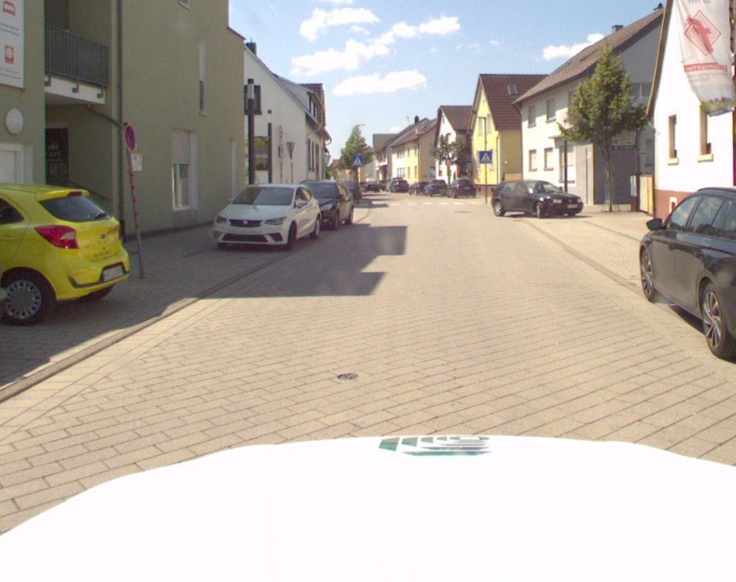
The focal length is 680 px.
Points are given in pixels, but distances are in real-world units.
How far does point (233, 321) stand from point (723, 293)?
16.3ft

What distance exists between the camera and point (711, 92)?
13.7m

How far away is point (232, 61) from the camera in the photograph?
920 inches

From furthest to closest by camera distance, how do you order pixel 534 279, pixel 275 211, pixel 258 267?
1. pixel 275 211
2. pixel 258 267
3. pixel 534 279

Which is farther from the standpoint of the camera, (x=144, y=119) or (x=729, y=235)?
(x=144, y=119)

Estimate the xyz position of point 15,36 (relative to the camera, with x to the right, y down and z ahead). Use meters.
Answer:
(-6.31, -4.53, 12.22)

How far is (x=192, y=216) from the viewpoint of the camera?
67.6 feet

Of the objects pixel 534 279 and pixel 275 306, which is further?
pixel 534 279

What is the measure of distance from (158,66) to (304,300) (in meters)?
11.8

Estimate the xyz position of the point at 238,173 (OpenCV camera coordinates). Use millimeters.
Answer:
(-4594, -4213, 24469)

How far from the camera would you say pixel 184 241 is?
17.0 m

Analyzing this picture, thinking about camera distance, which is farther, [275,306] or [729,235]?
[275,306]

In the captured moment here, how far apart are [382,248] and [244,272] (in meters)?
4.06

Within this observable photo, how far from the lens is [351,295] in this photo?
9.25 m

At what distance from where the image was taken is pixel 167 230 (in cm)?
1878

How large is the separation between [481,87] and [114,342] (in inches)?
2017

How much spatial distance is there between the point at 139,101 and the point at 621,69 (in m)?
18.9

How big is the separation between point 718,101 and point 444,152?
4546 centimetres

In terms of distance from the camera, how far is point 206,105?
2129cm

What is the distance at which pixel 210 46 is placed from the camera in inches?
841

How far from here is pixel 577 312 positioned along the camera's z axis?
778cm

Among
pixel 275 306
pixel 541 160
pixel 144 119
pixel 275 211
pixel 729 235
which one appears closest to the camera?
pixel 729 235

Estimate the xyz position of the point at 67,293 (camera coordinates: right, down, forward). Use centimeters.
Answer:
(-328, -2, 790)
